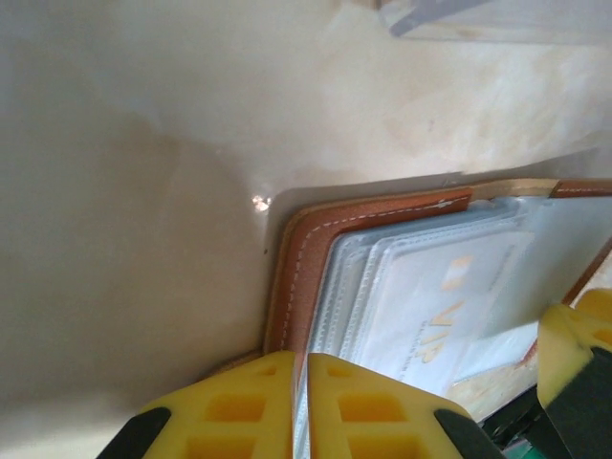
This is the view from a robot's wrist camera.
How far away does pixel 546,314 sit from the point where this was shot? Reply in plain English. -> In this image, the depth of pixel 546,314 is roughly 16.7 centimetres.
How far do you reckon pixel 444,239 is from pixel 546,314? Reply in plain English. -> Pixel 444,239 and pixel 546,314 sit about 10.9 centimetres from each other.
Looking at this photo, what's the depth of pixel 506,214? Reply in plain English. -> From the look of it, pixel 506,214 is 10.6 centimetres from the camera.
